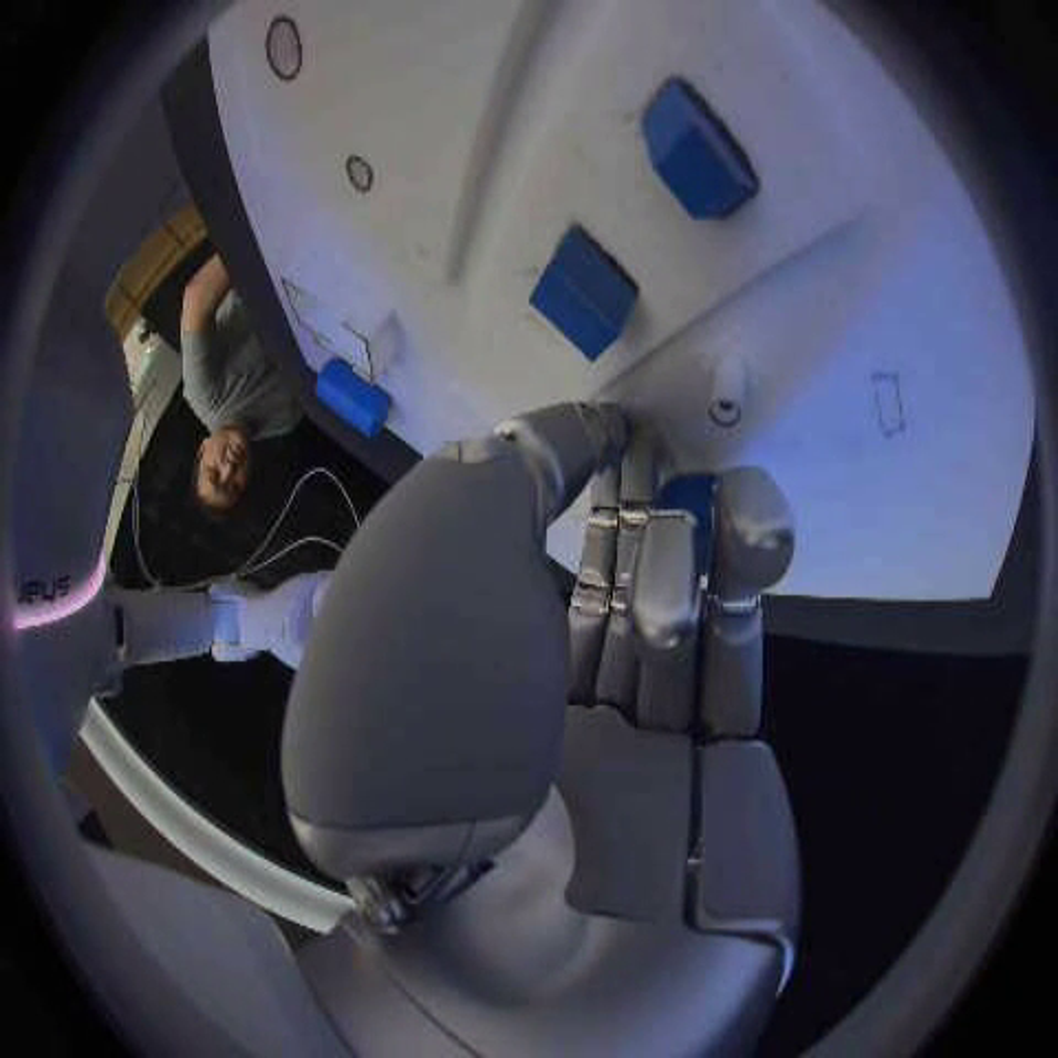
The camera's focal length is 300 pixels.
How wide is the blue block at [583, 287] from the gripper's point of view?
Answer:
2 cm
